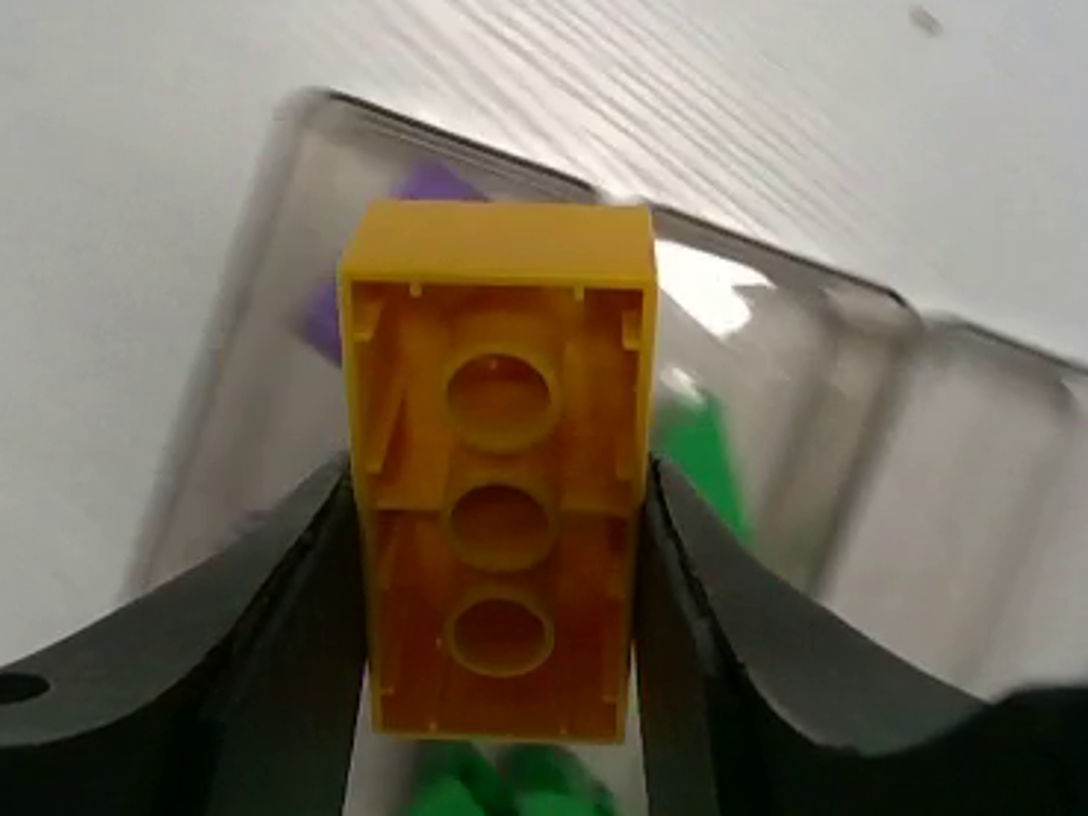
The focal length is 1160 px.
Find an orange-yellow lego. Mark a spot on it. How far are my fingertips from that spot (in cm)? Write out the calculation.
Where the fingertips would meet: pixel (506, 478), depth ≈ 14.9 cm
Orange-yellow lego: pixel (499, 319), depth ≈ 12.3 cm
Forward = object depth − fingertip depth = 12.3 − 14.9 = -2.6 cm
Right of the fingertips ≈ 0.0 cm
Down from the fingertips ≈ -2.0 cm
Distance = √(forward² + right² + down²) = √((-2.6)² + 0.0² + (-2.0)²) = 3.3 cm
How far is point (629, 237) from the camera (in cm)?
13.0
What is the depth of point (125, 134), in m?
0.322
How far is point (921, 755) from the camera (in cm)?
4.2
